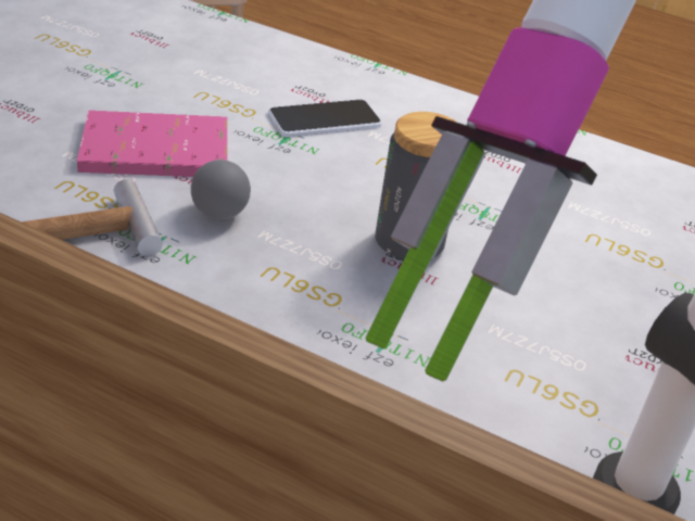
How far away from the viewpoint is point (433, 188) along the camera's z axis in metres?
0.46

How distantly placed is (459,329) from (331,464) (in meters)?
0.11

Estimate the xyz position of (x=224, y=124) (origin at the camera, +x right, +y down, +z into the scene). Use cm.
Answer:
(-15.6, -17.2, 122.6)

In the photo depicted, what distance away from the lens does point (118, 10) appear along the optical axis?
149.5 centimetres

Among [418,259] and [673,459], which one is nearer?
[418,259]

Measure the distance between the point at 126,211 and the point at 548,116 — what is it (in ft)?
2.28

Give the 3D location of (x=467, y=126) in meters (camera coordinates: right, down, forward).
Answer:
(0.057, -0.063, 0.459)

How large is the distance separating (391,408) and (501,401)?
1.558 ft

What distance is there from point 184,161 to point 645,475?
0.64m

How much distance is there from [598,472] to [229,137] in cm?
64.6

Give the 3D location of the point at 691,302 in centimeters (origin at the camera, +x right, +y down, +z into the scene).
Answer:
(24.7, 3.0, 70.1)

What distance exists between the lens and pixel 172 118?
1.22 metres

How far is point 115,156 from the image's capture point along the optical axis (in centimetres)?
114.0

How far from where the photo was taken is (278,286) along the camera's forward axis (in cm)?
101.0

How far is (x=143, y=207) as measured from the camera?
1.05 metres

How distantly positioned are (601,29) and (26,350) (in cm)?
36.3

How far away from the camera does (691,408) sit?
726 mm

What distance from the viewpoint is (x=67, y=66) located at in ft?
4.38

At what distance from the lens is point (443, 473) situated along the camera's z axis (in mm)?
453
